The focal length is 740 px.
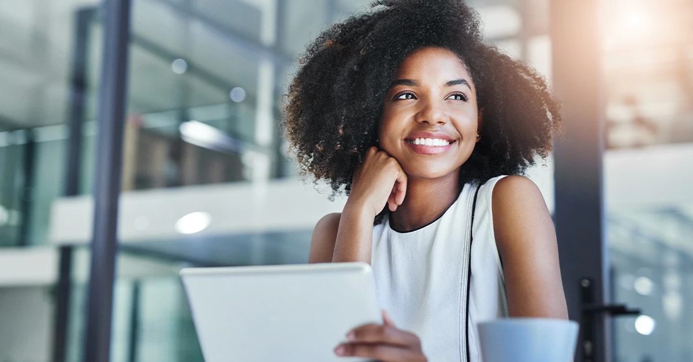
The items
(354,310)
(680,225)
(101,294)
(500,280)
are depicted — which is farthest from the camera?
(101,294)

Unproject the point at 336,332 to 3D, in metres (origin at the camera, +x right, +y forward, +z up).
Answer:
(-0.01, 0.73, -0.15)

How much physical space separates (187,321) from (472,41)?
2215mm

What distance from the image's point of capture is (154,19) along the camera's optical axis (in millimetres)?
3334

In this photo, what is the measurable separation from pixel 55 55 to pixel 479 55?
8.33ft

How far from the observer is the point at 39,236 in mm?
3268

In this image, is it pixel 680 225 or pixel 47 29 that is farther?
pixel 47 29

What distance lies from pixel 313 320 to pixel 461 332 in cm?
47

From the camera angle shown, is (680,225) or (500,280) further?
(680,225)

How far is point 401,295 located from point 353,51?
442 mm

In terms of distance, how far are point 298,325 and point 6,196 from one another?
2896mm

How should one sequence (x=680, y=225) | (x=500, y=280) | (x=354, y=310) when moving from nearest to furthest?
1. (x=354, y=310)
2. (x=500, y=280)
3. (x=680, y=225)

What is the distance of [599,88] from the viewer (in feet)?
6.84

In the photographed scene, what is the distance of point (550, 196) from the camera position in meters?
2.11

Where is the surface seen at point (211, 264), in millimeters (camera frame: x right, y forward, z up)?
(-568, 3131, -353)

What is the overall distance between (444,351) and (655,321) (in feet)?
3.69

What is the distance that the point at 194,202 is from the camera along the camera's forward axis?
3.22 meters

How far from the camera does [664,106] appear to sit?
210 cm

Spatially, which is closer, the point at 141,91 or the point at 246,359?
the point at 246,359

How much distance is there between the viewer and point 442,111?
4.00 ft

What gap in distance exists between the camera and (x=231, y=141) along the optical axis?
125 inches

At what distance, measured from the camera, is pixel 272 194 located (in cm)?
308

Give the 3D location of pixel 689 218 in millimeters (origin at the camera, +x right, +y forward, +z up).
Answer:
(941, 2041, -103)
